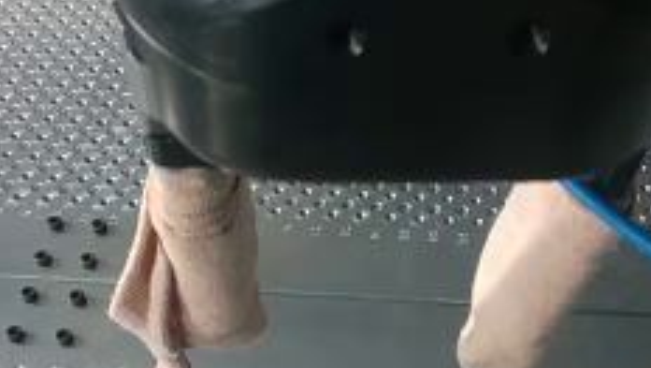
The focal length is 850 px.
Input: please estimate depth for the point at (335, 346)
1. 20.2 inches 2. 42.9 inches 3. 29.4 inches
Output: 1. 20.2 inches
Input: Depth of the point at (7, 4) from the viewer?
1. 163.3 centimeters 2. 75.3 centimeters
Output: 2. 75.3 centimeters
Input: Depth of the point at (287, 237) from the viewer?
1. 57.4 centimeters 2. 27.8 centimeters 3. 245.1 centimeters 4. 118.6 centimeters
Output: 1. 57.4 centimeters
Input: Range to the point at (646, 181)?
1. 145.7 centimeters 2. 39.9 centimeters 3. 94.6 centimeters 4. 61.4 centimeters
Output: 4. 61.4 centimeters
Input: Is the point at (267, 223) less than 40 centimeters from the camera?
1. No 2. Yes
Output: 1. No
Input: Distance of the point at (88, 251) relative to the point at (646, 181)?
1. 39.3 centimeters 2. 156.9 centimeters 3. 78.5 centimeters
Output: 1. 39.3 centimeters
